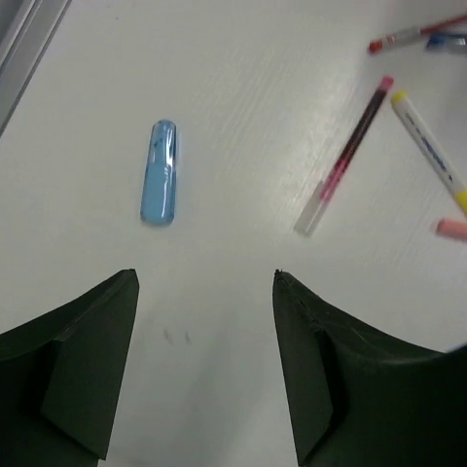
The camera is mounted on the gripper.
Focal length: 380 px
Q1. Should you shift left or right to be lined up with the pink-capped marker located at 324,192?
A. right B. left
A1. A

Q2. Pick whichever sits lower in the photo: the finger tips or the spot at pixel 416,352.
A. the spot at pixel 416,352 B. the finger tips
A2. A

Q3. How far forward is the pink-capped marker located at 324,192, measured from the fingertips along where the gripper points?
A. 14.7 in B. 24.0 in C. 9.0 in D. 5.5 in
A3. D

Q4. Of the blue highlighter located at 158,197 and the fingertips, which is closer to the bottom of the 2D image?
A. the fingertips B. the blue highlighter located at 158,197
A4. A

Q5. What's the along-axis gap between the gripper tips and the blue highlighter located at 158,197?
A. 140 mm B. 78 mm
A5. A

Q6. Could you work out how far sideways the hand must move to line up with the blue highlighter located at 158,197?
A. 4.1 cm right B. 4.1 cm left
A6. B

